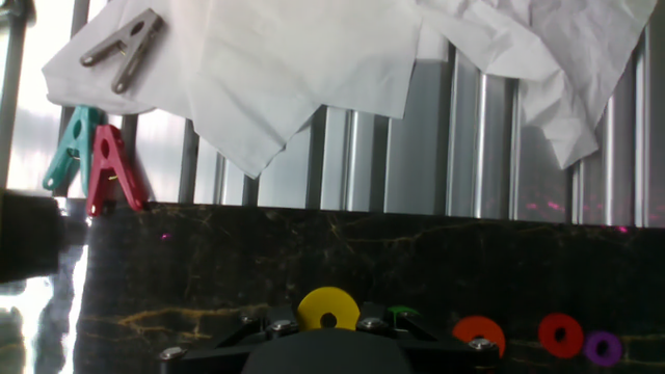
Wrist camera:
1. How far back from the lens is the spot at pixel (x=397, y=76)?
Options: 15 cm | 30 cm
30 cm
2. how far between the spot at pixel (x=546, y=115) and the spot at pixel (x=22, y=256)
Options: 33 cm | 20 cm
33 cm
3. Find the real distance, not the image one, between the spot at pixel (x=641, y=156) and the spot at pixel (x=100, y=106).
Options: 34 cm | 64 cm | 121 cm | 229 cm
34 cm
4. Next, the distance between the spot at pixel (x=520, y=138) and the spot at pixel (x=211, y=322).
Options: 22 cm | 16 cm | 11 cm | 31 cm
22 cm
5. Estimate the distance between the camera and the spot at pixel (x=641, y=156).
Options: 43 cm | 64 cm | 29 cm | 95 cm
29 cm
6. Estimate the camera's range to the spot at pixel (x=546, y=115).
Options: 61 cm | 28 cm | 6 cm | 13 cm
28 cm
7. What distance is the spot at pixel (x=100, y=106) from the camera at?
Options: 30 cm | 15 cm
30 cm
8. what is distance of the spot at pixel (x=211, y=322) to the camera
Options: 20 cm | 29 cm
29 cm
